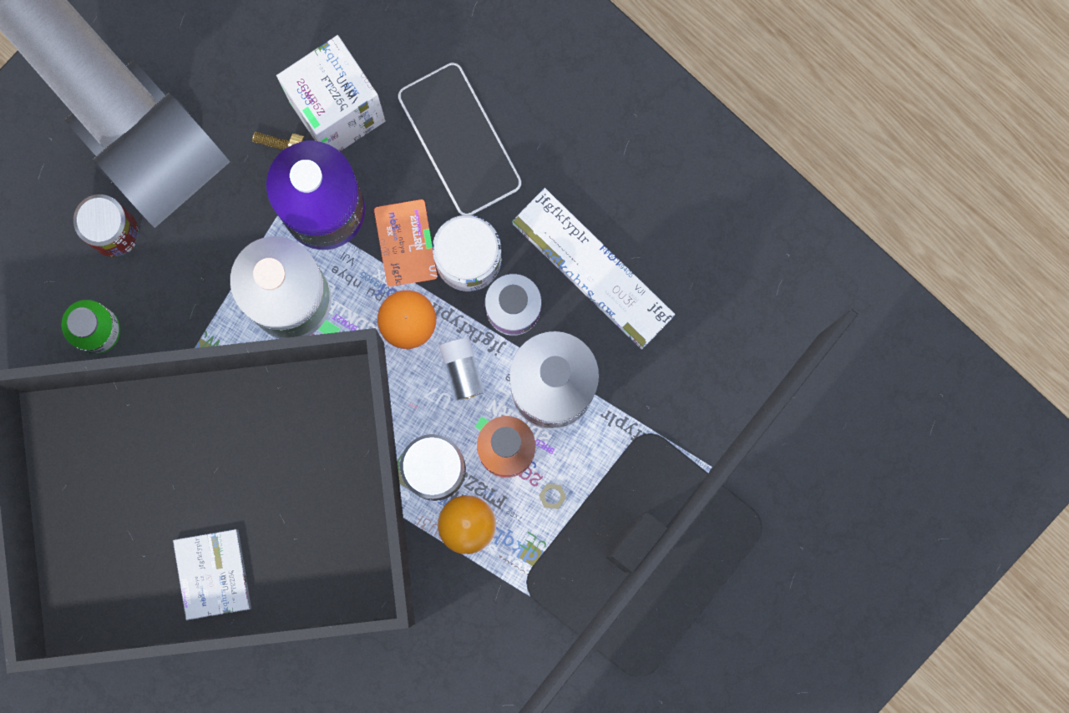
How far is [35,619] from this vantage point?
140.18 inches

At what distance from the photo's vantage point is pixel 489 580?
3.623m

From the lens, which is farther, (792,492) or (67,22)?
(792,492)

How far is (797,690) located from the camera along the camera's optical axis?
3617 millimetres

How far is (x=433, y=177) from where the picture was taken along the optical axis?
11.971 ft

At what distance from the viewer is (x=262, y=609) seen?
3.615 meters

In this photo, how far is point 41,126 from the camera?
365.0 centimetres

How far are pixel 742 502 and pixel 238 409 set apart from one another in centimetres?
54.1

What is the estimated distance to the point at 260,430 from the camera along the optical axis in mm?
3627

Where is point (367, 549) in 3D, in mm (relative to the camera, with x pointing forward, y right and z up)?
(3619, -177, -204)

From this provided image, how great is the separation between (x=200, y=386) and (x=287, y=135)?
0.283m

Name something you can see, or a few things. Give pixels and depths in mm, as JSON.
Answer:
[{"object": "bottle", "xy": [553, 380], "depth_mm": 3323}]

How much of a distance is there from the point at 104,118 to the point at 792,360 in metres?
0.859

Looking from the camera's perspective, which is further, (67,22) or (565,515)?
(565,515)

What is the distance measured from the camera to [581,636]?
11.139 feet

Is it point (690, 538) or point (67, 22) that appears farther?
point (690, 538)

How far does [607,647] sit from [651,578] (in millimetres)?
86

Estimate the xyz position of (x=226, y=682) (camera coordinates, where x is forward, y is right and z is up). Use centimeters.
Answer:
(361.5, -32.4, -34.4)
